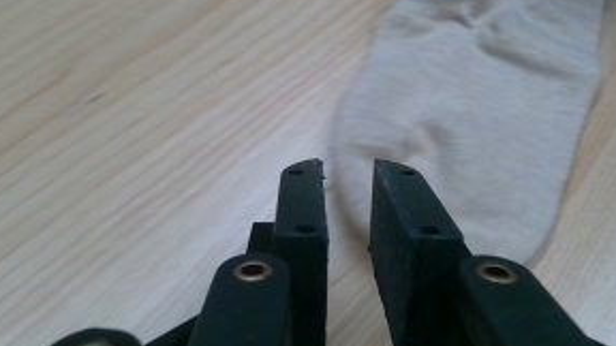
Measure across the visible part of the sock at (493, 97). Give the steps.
True size ≈ 8.2 cm
Opposite edges: (368, 58), (582, 126)
Size in pixels = √((582 − 368)² + (126 − 58)²) = 225 px
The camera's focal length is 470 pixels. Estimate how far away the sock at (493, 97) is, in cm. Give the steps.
Depth = focal length × true size ÷ size in pixels = 470 × 8.2 ÷ 225 = 17.1 cm
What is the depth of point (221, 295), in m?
0.07
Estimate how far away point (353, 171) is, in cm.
14.9
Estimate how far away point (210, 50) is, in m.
0.19
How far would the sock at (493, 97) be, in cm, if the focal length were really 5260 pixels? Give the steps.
Depth = focal length × true size ÷ size in pixels = 5260 × 8.2 ÷ 225 = 191.7 cm
